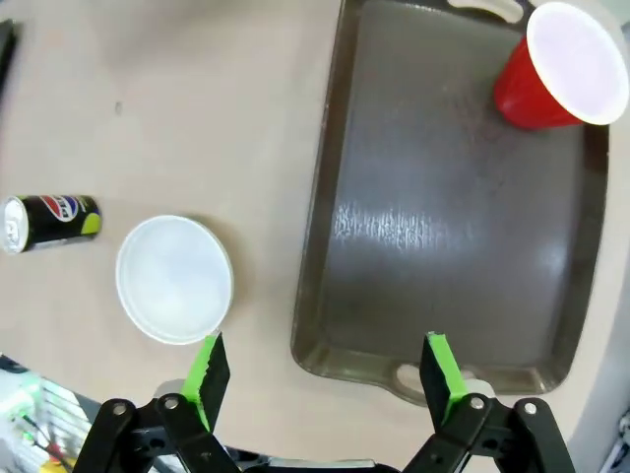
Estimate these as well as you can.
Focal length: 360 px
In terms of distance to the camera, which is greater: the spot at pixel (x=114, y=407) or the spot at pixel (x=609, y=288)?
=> the spot at pixel (x=609, y=288)
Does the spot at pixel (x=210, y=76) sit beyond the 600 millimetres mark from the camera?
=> no
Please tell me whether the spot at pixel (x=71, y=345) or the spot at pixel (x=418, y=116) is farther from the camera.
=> the spot at pixel (x=71, y=345)
